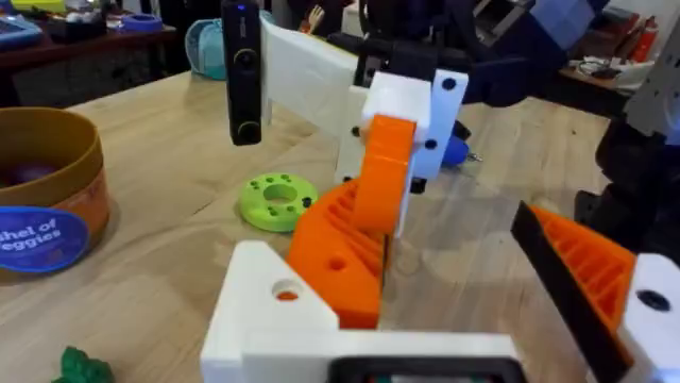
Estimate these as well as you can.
Input: In terms of distance to the camera, which is greater: the point at (66, 270) or the point at (561, 195)?
Output: point at (561, 195)
Input: which is nearer, the point at (60, 80) or the point at (254, 46)
Output: point at (254, 46)
Input: Checking: how far is the point at (60, 71) from my camera right now (cm)?
Output: 234.7
Input: How far does the point at (22, 60) sit from the point at (254, 46) (cm)?
Output: 109.1
